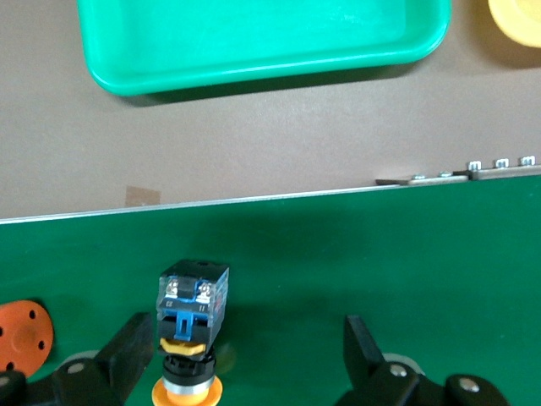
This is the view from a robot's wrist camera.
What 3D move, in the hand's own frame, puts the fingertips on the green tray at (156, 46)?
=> left by 78 mm / up by 171 mm / forward by 108 mm
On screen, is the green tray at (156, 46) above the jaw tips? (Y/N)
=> Y
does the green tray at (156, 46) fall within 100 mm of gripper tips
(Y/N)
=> N
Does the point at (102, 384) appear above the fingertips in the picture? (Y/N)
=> N
